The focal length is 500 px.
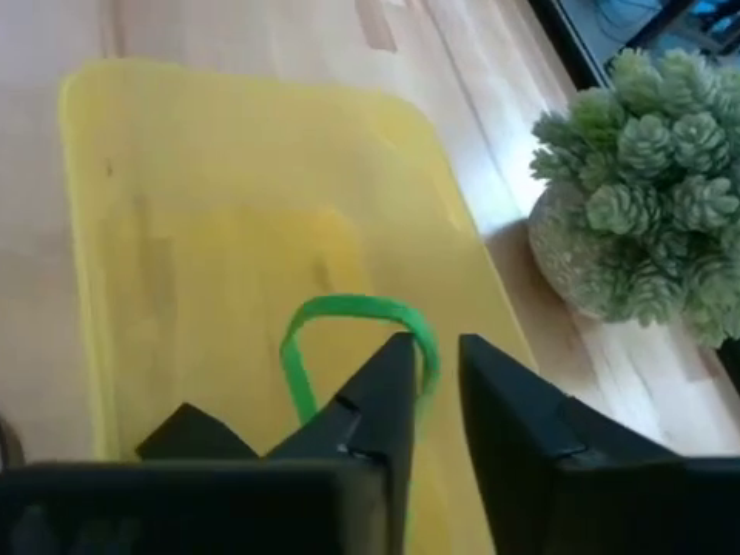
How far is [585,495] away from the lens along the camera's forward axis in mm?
53

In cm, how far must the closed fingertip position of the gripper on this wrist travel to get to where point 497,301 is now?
7.1

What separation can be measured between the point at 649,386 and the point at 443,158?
199 millimetres

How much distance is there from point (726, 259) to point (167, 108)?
0.206 meters

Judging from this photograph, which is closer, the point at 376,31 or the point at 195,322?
the point at 195,322

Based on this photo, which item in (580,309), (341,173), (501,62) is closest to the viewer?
(341,173)

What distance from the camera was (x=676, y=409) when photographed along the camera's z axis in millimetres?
286

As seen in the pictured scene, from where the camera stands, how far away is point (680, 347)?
1.035 feet

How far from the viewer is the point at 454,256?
19.0cm

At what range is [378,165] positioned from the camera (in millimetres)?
223

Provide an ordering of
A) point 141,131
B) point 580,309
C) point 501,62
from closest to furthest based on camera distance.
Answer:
point 141,131
point 580,309
point 501,62

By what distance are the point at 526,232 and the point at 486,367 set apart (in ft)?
0.759

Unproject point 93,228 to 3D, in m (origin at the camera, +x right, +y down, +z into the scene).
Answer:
(-0.101, -0.018, 0.190)

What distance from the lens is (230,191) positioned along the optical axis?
21.1cm

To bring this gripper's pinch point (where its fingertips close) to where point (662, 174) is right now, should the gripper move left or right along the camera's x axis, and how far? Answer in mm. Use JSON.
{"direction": "right", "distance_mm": 97}

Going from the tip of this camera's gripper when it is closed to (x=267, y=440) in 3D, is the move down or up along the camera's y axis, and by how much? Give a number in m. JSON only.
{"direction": "down", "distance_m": 0.040}

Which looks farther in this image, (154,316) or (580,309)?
(580,309)

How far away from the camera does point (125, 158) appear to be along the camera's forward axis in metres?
0.168

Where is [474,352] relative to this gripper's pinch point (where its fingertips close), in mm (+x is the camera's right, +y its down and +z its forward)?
(3, -4, -13)

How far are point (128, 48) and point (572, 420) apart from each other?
253 millimetres

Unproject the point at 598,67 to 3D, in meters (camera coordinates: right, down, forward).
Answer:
(0.198, -0.182, 0.420)

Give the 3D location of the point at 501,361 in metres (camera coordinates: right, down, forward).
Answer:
(0.024, 0.015, 0.090)

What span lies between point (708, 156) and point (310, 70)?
205 millimetres

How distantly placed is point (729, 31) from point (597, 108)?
3567mm

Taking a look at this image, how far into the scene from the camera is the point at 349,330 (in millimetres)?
216

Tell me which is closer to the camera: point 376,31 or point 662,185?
point 662,185

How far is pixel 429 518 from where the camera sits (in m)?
0.191
